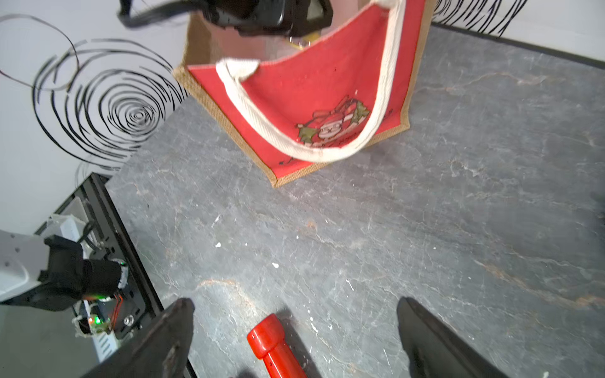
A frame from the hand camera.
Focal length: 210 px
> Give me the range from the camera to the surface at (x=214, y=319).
337 mm
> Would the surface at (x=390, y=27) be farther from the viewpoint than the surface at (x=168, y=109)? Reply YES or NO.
NO
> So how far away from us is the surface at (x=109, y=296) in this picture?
384 mm
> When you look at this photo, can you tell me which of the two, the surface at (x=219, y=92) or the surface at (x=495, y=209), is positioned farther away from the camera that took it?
the surface at (x=495, y=209)
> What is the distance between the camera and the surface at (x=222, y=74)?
168 mm
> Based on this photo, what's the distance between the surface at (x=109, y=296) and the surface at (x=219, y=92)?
419 mm
